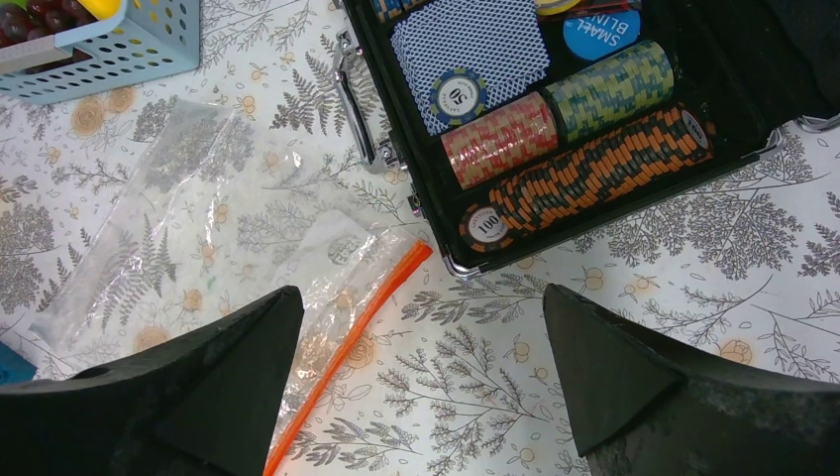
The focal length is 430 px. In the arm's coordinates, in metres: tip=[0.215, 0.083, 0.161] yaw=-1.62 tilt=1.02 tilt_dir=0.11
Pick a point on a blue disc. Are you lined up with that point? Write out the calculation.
Blue disc: pixel (602, 31)
Spot straight below the gripper: (479, 296)
Gap right in the picture ≈ 0.089 m
Gap up in the picture ≈ 0.180 m
Picture right, in the arm's axes = (cos(yaw), sin(yaw)) = (cos(-1.62), sin(-1.62)) = (-0.049, -0.999)
Picture up, in the arm's axes = (-sin(yaw), cos(yaw)) = (0.999, -0.049)
Move = gap right × picture right + gap up × picture up = 0.089 × (-0.049, -0.999) + 0.180 × (0.999, -0.049) = (0.175, -0.098) m
Goal = tip + move = (0.215, 0.083) + (0.175, -0.098) = (0.390, -0.015) m
Distance to move = √(0.175² + (-0.098)²) = 0.201 m
Lined up (within 0.02 m)? 0.201 ≥ 0.02, so no
